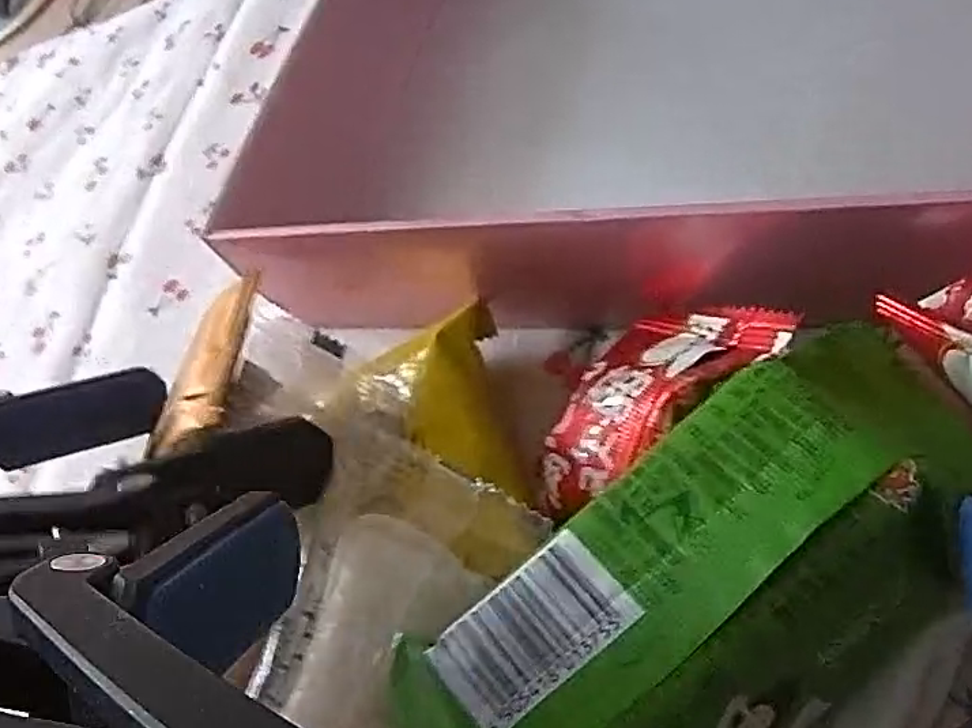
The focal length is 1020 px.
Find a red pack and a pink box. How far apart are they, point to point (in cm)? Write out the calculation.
Red pack: at (655, 369), depth ≈ 19.8 cm
Pink box: at (814, 30), depth ≈ 28.5 cm
Offset in the image plane ≈ 9.9 cm
Depth offset = 28.5 - 19.8 = 8.7 cm
Straight-line distance = sqrt(offset in the image plane^2 + depth offset^2) = sqrt(9.9^2 + 8.7^2) = 13.2 cm
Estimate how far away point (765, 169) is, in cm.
26.2
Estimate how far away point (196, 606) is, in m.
0.10
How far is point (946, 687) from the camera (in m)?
0.17
